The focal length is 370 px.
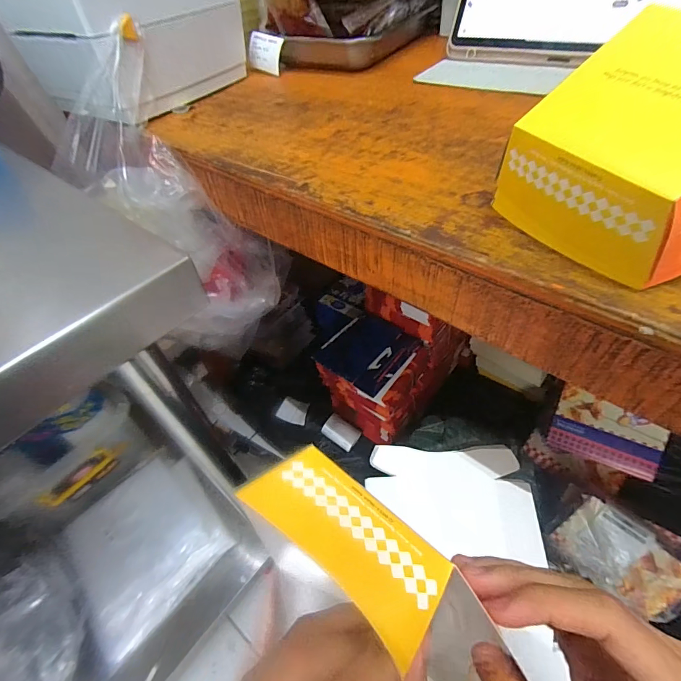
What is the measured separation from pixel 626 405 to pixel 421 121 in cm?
31.6

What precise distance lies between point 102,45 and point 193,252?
0.702ft

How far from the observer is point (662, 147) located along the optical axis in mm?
168

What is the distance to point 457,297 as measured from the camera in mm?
257

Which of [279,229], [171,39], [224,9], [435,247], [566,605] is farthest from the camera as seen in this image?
[224,9]

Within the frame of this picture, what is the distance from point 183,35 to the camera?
0.430 meters

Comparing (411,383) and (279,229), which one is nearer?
(279,229)

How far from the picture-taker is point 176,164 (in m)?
0.373

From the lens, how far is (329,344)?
78.5cm

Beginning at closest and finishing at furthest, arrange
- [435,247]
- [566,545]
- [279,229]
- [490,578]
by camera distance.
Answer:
1. [490,578]
2. [435,247]
3. [279,229]
4. [566,545]

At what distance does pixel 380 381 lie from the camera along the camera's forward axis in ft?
2.374

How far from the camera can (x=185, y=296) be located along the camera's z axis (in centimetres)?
23.5

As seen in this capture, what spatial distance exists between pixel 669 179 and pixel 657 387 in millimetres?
107

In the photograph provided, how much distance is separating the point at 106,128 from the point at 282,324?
2.118 feet

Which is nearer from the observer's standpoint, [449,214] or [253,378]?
[449,214]

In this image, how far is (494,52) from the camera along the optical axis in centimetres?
47.9

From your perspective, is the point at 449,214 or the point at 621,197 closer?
the point at 621,197

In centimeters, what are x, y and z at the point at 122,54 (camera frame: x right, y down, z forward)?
(-22.5, -29.6, 37.7)

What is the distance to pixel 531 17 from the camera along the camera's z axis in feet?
1.486

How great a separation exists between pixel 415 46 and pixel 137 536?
3.260 feet

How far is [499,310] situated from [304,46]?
0.496m

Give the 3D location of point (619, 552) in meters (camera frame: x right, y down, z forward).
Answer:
(0.458, 0.349, 0.621)

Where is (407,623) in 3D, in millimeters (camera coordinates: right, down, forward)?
(27, 113, 151)
